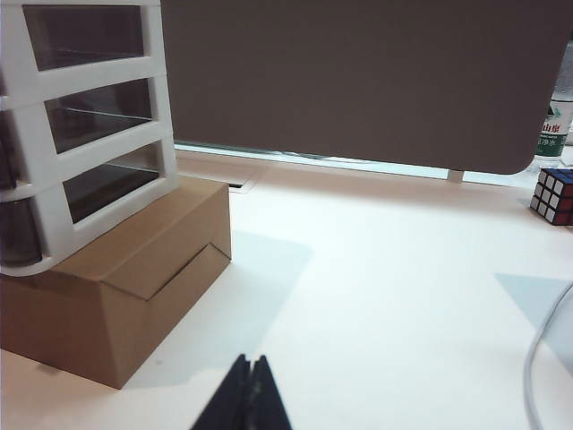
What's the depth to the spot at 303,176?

66.4cm

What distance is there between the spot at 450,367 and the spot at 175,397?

20.8cm

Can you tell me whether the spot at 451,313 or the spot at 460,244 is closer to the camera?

the spot at 451,313

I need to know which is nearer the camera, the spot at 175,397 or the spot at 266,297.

the spot at 175,397

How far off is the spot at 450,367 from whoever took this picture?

31.9cm

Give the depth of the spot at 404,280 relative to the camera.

41.9cm

